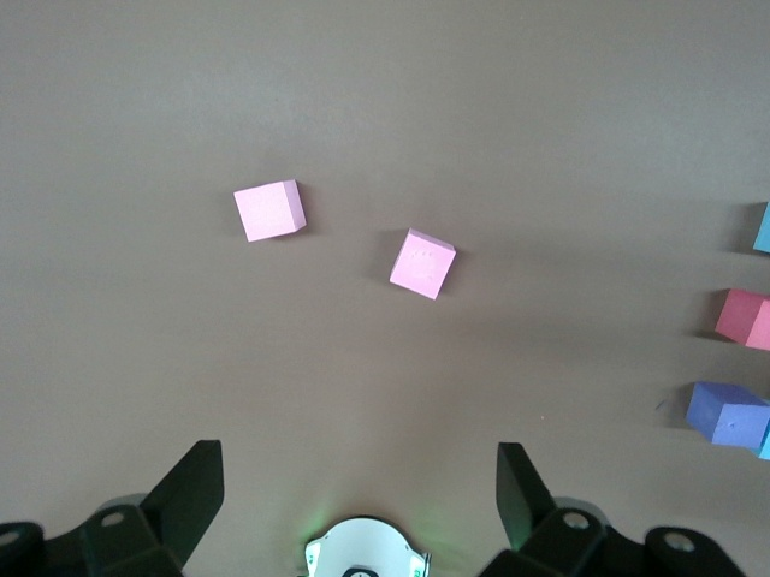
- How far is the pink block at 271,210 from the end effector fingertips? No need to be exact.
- About 0.43 m from the pink block at 271,210.
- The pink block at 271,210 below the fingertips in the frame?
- No.
